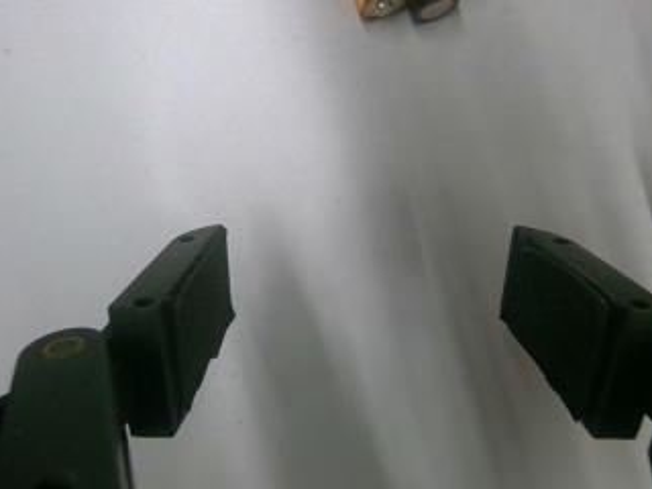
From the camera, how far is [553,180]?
0.131 m

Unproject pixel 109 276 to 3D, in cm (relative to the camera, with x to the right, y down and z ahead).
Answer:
(-6.1, 0.9, 12.5)

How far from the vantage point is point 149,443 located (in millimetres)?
125

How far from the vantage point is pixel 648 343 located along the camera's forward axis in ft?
0.221

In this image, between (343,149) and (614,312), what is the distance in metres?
0.082

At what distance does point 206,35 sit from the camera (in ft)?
0.418

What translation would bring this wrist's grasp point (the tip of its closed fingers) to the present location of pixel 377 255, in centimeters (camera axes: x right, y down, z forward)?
(0.5, -0.3, 1.7)

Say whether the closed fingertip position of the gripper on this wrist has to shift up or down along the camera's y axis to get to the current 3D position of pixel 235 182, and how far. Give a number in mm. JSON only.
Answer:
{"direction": "up", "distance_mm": 24}

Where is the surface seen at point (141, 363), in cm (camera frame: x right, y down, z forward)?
(-2.9, 1.8, 6.9)

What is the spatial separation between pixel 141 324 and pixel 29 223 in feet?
0.269

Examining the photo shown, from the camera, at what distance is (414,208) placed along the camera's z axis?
12.9cm

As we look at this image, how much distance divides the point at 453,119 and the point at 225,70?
0.223 ft

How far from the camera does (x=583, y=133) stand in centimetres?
13.2

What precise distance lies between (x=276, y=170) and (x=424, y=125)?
0.046 metres

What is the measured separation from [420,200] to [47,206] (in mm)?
106

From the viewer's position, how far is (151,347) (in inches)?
2.68

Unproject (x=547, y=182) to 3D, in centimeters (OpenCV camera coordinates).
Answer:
(6.6, -1.9, 13.1)

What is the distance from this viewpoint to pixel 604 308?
0.070 meters

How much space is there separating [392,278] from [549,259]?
0.052 m

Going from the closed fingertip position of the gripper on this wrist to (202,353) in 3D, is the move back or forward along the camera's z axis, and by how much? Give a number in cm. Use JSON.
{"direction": "back", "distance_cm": 2.9}

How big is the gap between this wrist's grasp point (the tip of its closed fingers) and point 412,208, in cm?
2.8

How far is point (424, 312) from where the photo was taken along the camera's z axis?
129 mm
